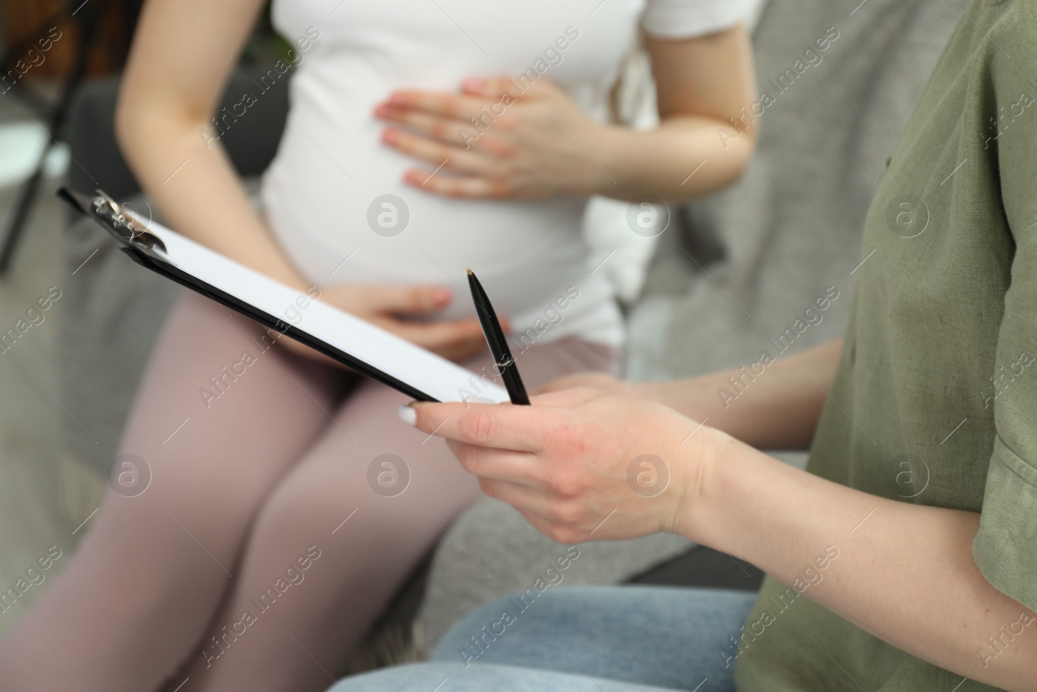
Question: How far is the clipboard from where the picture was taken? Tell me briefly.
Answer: Looks like 65.6 centimeters.

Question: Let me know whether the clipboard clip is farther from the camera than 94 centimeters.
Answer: no

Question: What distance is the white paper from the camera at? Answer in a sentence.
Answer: It's roughly 64.2 centimeters from the lens.

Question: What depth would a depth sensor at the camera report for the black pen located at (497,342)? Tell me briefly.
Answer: Close to 60.2 centimeters.

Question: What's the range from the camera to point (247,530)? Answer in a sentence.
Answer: The camera is 86.6 centimeters from point (247,530).

